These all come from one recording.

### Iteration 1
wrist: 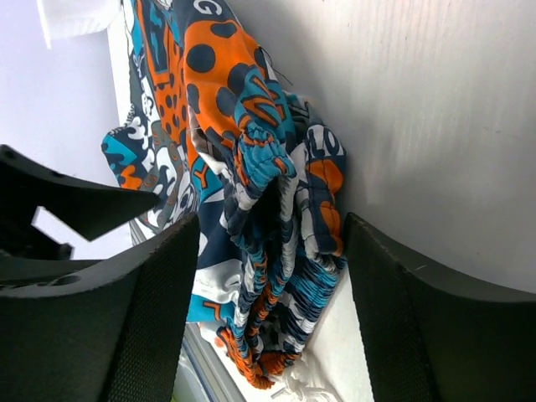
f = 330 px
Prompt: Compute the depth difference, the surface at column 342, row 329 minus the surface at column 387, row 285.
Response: The surface at column 342, row 329 is 7.4 centimetres farther back.

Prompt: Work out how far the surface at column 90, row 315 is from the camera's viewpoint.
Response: Close to 5.2 centimetres.

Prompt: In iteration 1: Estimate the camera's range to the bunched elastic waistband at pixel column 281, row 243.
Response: About 13.0 centimetres from the camera.

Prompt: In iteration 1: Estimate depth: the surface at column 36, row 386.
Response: About 4.6 centimetres from the camera.


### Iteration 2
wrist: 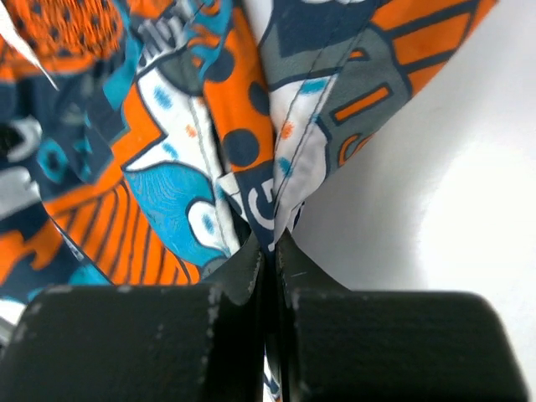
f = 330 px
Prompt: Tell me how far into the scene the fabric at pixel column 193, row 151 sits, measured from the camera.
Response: The depth is 17.0 centimetres.

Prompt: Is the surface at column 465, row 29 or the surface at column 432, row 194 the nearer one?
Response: Closer: the surface at column 465, row 29

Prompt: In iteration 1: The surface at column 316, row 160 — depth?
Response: The depth is 12.3 centimetres.

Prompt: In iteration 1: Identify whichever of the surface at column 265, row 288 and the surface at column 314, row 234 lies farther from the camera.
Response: The surface at column 265, row 288 is further away.

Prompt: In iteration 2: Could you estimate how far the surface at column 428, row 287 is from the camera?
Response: Its depth is about 19.1 centimetres.

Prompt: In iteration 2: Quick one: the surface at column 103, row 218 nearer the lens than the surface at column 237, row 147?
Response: no

